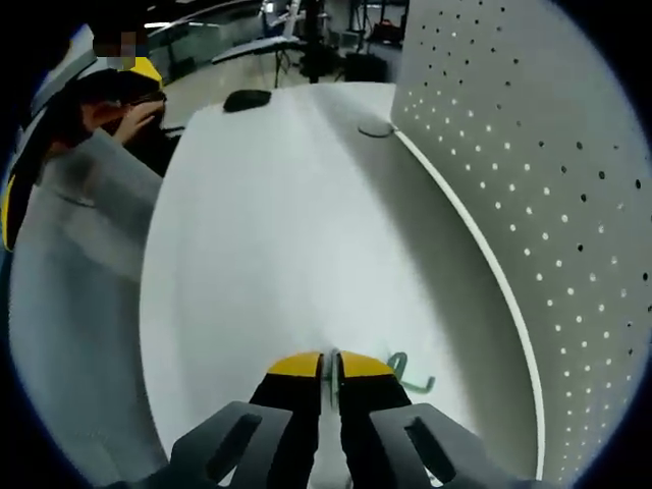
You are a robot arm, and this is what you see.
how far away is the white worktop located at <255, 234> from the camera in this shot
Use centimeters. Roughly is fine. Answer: Close to 19 centimeters.
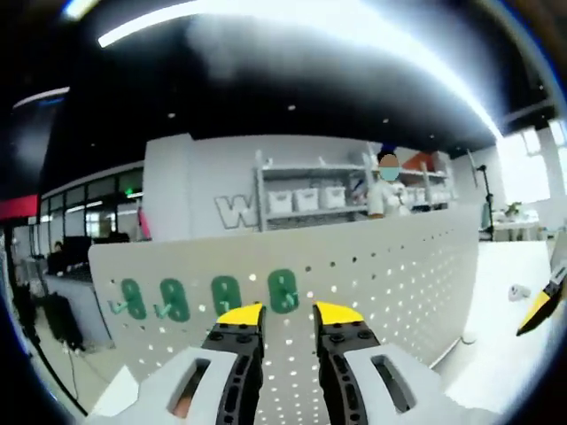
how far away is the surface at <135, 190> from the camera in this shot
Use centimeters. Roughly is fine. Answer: Close to 267 centimeters.
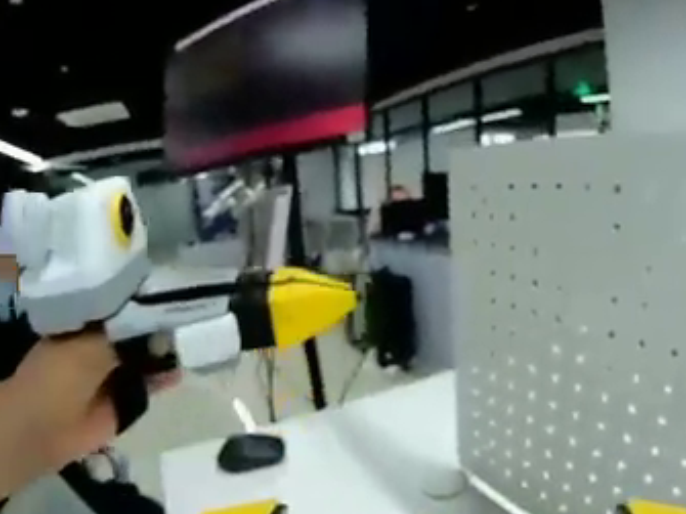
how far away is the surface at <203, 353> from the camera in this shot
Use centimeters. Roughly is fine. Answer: Close to 20 centimeters.
